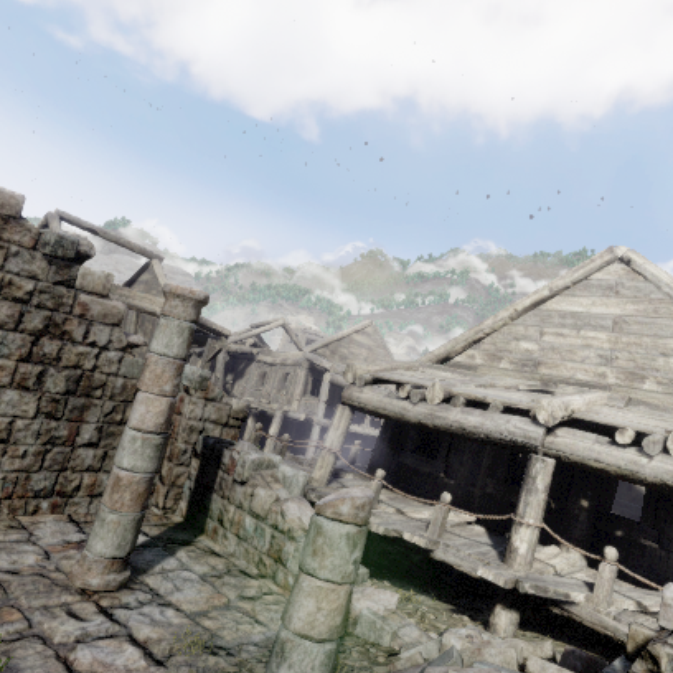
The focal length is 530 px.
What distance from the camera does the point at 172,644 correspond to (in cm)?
577

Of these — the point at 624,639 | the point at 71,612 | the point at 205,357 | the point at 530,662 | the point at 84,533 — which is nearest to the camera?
the point at 530,662

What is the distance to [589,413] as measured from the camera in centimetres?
864

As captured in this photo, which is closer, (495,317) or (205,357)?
(495,317)

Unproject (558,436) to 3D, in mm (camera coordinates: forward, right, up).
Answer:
(8266, 3555, -1612)

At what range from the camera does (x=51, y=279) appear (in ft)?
27.3

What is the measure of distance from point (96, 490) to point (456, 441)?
24.1 ft

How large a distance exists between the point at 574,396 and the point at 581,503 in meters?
2.04

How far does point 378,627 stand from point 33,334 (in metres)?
6.57

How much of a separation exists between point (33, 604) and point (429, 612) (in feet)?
19.1

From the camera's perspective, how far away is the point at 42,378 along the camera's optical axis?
328 inches

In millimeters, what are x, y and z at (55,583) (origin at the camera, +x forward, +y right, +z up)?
(6579, -3468, -3068)

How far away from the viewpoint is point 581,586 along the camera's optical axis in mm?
7492

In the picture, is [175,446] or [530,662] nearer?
[530,662]

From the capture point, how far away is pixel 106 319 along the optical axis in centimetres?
896

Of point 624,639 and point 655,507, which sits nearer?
point 624,639

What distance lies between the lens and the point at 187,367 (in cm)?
1035

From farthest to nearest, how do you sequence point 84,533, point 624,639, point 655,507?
point 655,507 > point 84,533 > point 624,639

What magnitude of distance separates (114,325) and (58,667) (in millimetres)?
5436

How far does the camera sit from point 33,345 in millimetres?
8193

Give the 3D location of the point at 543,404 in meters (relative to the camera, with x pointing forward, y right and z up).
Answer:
(8.34, 3.34, -1.12)

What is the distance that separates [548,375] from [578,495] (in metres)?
2.69

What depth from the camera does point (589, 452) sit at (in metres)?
7.84
